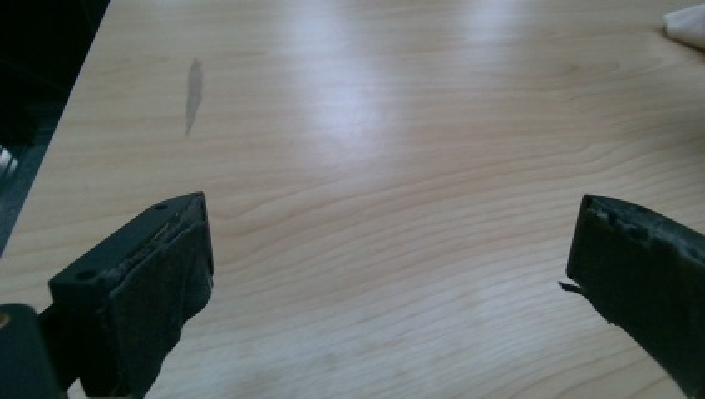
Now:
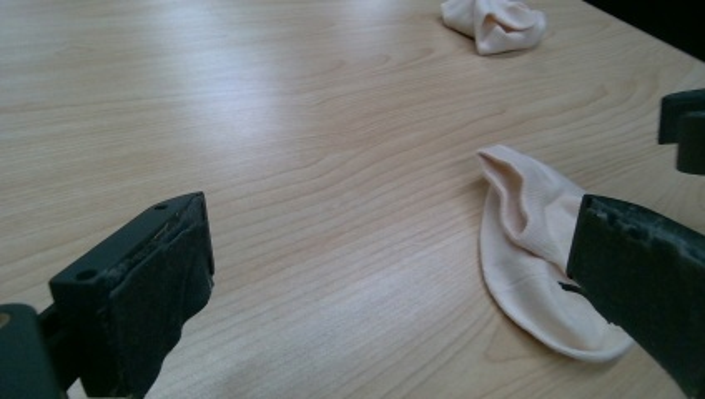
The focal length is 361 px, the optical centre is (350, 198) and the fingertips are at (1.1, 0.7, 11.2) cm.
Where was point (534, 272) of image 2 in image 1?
out of view
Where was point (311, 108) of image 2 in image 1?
[562, 104]
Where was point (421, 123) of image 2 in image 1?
[672, 126]
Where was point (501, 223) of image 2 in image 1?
out of view
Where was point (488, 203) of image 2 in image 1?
out of view
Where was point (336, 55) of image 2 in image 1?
[568, 60]
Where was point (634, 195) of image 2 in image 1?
out of view
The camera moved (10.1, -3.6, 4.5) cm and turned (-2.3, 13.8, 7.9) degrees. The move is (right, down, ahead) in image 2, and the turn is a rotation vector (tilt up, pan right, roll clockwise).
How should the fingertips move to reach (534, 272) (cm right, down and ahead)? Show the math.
Match in image 1: out of view, so can't triangulate
Estimated depth: about 16.5 cm
Right of the camera = (x - centre x) * depth / focal length = (534 - 350) * 16.5 / 361 = 8.4 cm
Down from the camera = (y - centre y) * depth / focal length = (272 - 198) * 16.5 / 361 = 3.4 cm
From the fingertips = (right, down, depth) - fingertips = (8.4, 3.4, 16.5) - (1.1, 0.7, 11.2) = (7.3, 2.7, 5.3) cm
Between the fingers? no
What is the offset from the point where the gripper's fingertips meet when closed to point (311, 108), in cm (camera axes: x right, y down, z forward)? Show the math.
Match in image 1: (562, 104)
Lens distortion: small
Corrected for the turn = (562, 104) rotated by (2.3, -13.8, -7.9) degrees = (446, 78)
Shift in x = 446 - 311 = 135 px
Pixels from centre = 446 - 350 = 96 px
Depth = (focal length * move right - pixels from centre * move ahead) / shift = (361 * 10.1 - 96 * 4.5) / 135 = (3646.1 - 432) / 135 = 3214.1 / 135 = 23.8 cm
Right of the camera = (x - centre x) * depth / focal length = (311 - 350) * 23.8 / 361 = -2.6 cm
Down from the camera = (y - centre y) * depth / focal length = (108 - 198) * 23.8 / 361 = -5.9 cm
From the fingertips = (right, down, depth) - fingertips = (-2.6, -5.9, 23.8) - (1.1, 0.7, 11.2) = (-3.7, -6.6, 12.6) cm
Between the fingers? no
